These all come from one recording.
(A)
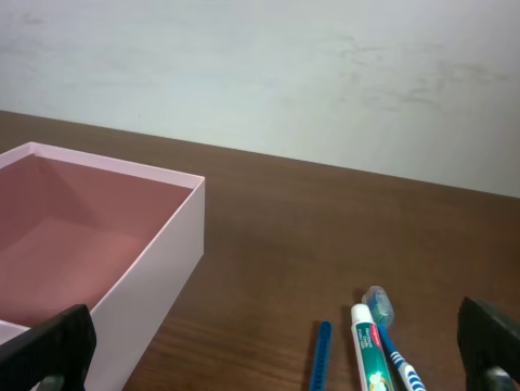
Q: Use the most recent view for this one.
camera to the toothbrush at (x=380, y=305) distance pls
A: 31.0 centimetres
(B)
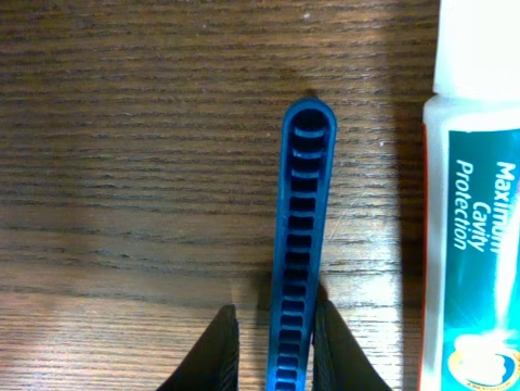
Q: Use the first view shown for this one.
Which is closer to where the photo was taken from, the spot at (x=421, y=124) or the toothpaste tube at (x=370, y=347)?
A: the toothpaste tube at (x=370, y=347)
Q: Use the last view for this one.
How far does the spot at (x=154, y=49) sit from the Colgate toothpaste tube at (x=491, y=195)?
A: 7.3 centimetres
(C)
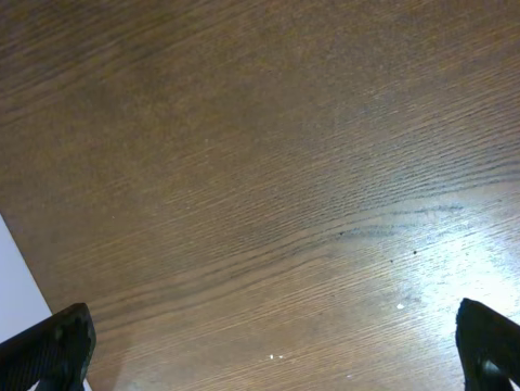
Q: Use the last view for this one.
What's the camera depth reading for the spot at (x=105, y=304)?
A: 26.6 centimetres
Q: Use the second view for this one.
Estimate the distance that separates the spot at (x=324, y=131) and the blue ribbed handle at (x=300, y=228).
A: 2.2 centimetres
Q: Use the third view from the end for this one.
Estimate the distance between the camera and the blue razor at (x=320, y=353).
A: 28.2 centimetres
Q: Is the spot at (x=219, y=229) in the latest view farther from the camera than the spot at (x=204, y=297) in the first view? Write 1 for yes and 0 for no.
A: 0
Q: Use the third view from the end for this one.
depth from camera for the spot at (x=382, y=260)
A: 40.2 centimetres
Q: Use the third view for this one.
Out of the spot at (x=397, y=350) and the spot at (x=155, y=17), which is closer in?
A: the spot at (x=155, y=17)
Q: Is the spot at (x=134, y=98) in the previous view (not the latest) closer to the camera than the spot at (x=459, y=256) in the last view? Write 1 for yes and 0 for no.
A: 1
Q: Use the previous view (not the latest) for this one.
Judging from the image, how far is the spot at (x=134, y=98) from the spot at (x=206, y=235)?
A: 3.7 centimetres
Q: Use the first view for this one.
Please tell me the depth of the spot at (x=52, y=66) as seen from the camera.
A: 63.2 centimetres
